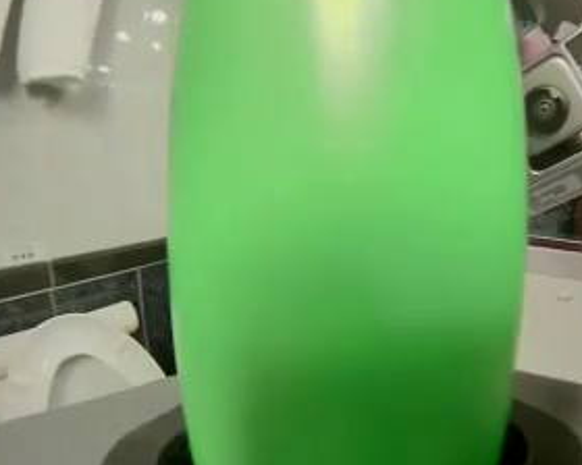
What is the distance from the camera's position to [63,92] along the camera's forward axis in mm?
583

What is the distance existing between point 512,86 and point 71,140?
811 mm

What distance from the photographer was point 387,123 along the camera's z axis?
0.041 meters

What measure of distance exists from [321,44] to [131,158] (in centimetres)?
84.5

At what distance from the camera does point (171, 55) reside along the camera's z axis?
30.31 inches

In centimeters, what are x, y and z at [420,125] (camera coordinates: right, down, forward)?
(1.9, -1.5, 4.1)

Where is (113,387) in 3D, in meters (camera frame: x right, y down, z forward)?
(-0.350, 0.306, 0.564)

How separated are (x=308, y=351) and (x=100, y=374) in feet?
2.216

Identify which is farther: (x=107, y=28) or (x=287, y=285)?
(x=107, y=28)

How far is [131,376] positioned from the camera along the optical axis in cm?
58.0

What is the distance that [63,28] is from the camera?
463mm

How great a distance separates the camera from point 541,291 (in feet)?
2.494

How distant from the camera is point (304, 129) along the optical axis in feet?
0.140

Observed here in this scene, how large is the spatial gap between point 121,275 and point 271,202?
0.878 m

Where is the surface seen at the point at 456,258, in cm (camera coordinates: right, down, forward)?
(2.5, 0.4, 4.4)

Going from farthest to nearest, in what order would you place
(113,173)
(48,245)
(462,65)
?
(113,173), (48,245), (462,65)

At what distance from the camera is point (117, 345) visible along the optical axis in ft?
1.893

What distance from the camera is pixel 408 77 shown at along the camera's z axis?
0.040m

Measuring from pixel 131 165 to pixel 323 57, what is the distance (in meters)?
0.845

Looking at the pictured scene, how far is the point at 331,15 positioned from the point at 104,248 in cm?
85.4

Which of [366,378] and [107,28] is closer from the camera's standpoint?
[366,378]

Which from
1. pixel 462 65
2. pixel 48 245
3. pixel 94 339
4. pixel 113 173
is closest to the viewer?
pixel 462 65
